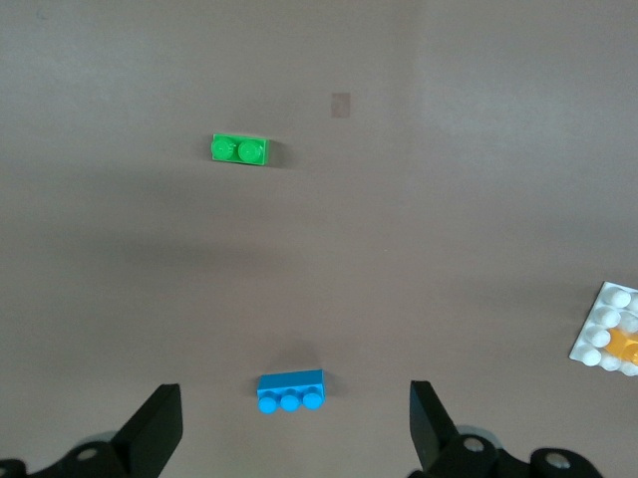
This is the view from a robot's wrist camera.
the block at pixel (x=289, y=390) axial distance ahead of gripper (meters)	0.37
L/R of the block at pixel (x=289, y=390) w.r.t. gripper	left
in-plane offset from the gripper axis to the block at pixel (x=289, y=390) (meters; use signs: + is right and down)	(-0.04, 0.18)
